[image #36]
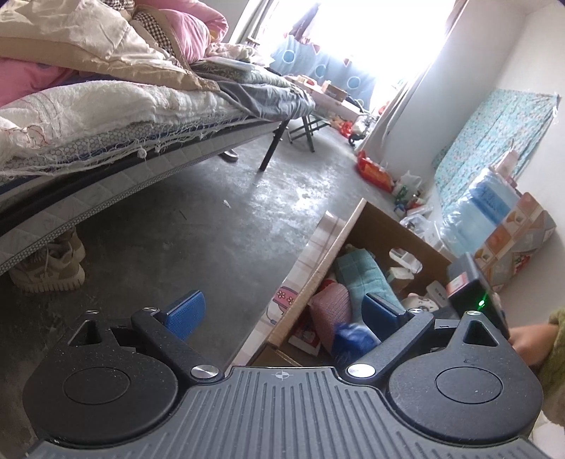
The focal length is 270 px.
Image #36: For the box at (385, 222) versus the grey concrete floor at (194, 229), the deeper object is the grey concrete floor.
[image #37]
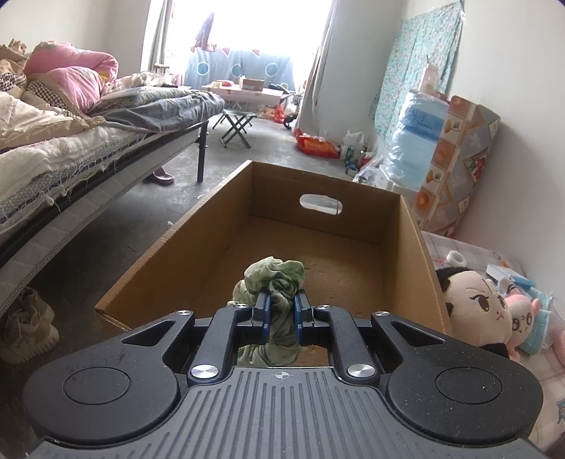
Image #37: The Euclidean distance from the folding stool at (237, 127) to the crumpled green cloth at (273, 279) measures 215.0 centimeters.
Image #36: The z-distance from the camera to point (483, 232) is 84.4 centimeters.
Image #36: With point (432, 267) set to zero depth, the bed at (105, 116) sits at -14.8 centimeters.
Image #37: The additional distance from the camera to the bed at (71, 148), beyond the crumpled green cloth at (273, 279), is 26.7 centimeters.
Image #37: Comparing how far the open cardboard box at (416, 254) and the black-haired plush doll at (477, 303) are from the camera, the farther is the open cardboard box.
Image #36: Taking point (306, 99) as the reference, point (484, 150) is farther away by 20.3 centimeters.
